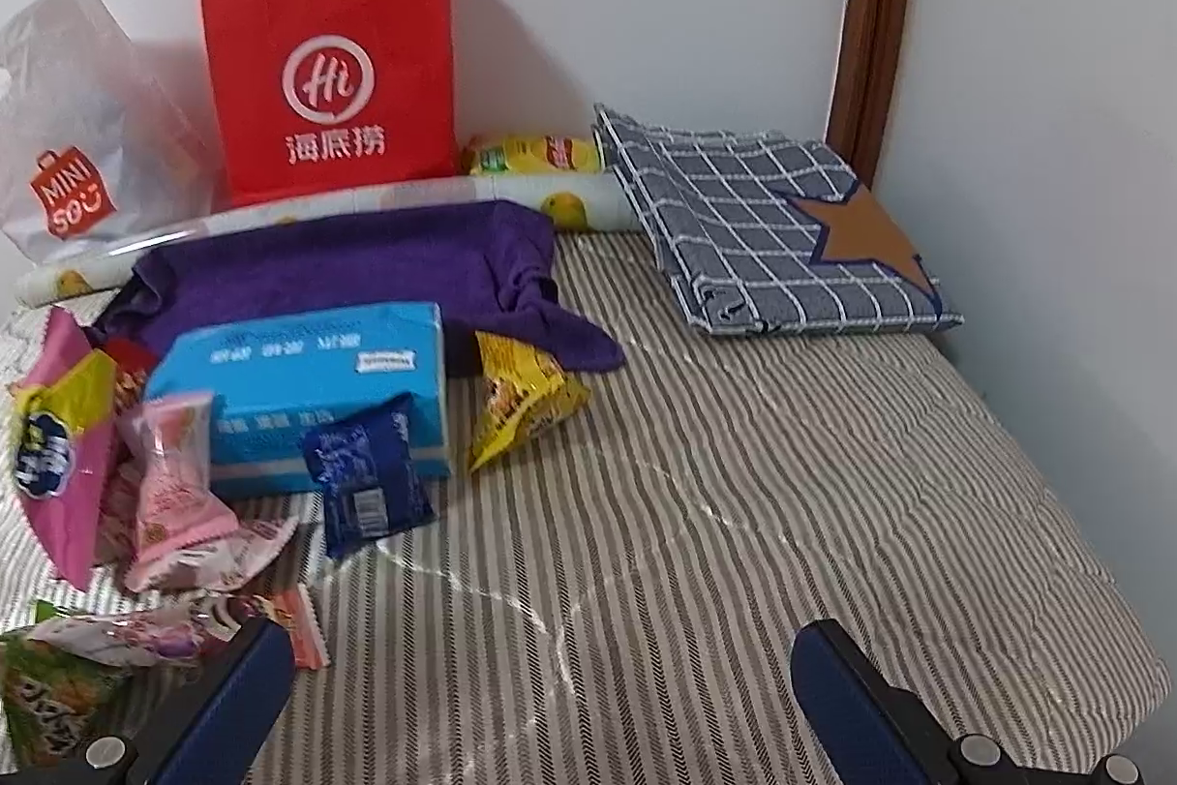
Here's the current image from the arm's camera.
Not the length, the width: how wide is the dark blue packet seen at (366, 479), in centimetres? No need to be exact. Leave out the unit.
4
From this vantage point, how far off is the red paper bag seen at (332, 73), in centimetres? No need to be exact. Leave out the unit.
42
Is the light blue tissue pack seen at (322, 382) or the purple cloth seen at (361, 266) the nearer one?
light blue tissue pack
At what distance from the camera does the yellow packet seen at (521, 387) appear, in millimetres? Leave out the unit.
274
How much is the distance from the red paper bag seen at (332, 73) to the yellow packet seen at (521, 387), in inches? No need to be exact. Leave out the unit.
15
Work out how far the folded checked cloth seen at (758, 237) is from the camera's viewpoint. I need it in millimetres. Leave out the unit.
450
